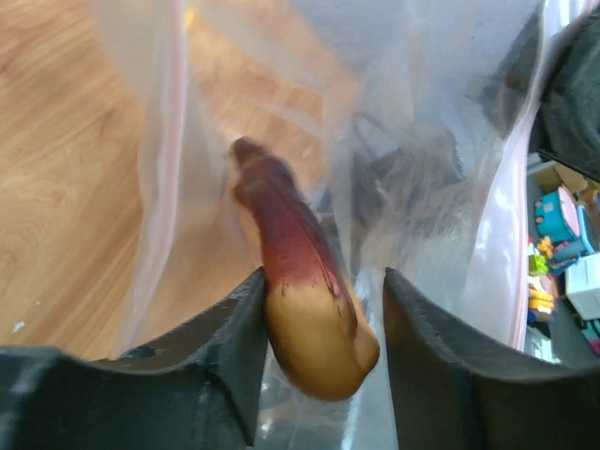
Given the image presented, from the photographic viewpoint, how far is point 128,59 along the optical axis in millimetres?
350

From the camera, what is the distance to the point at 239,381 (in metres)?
0.092

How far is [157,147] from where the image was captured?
34.0cm

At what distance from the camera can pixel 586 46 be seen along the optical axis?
7.2 cm

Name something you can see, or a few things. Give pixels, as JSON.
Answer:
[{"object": "bag", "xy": [414, 112]}]

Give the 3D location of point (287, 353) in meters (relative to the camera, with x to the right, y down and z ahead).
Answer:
(-0.003, 0.037, 0.117)

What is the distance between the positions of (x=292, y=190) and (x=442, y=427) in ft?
0.299

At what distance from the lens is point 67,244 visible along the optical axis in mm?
274

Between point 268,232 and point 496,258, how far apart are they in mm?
70

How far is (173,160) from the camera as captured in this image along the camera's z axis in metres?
0.346

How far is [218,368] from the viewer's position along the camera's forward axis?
75 mm

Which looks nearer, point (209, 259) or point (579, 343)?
point (209, 259)

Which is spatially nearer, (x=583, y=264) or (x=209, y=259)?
(x=209, y=259)

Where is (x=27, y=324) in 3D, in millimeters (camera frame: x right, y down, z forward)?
(-158, 58, 246)

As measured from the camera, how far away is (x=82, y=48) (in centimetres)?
32.8

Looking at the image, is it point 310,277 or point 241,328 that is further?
point 310,277

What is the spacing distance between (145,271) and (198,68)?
20.8 centimetres

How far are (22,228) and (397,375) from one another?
0.250 m
